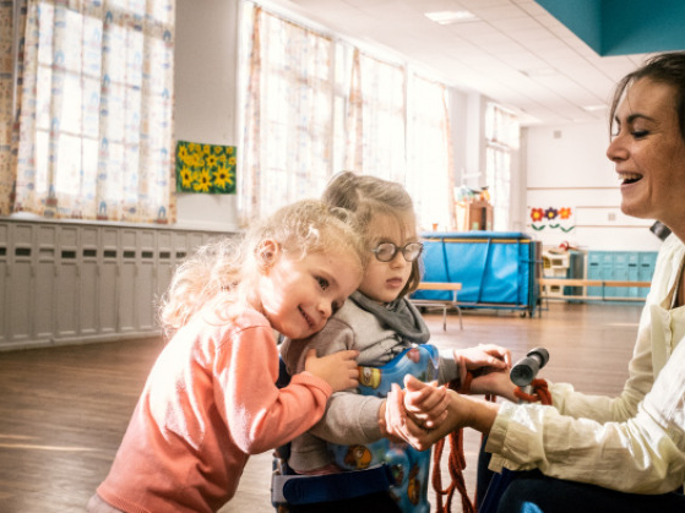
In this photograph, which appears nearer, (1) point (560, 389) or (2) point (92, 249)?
(1) point (560, 389)

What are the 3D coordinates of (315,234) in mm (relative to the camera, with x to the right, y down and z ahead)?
(-46, -38, 1354)

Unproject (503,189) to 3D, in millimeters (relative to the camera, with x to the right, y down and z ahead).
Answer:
(3178, -1334, 15395)

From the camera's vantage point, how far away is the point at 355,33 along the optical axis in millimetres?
9814

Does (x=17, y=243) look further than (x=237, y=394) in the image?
Yes

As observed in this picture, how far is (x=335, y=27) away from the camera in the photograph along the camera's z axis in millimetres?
9598

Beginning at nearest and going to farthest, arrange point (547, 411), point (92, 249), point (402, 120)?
point (547, 411)
point (92, 249)
point (402, 120)

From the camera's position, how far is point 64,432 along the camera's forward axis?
3324 millimetres

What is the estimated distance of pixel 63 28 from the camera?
633cm

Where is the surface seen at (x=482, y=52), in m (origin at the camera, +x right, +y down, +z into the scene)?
(1.90, -2.78, 10.56)

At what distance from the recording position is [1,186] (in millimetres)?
5937

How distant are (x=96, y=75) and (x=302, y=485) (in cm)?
596

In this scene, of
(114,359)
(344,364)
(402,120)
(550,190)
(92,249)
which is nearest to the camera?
(344,364)

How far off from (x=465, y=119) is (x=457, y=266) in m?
4.25

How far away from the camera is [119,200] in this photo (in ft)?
22.7

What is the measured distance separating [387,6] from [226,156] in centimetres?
249

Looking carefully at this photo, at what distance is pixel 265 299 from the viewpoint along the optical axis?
1386mm

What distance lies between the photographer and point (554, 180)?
54.4ft

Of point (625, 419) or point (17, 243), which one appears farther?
point (17, 243)

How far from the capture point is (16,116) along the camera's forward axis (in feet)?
19.6

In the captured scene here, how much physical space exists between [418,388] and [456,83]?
40.7ft

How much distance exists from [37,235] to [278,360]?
17.4ft

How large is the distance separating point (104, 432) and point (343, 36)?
8.03 metres
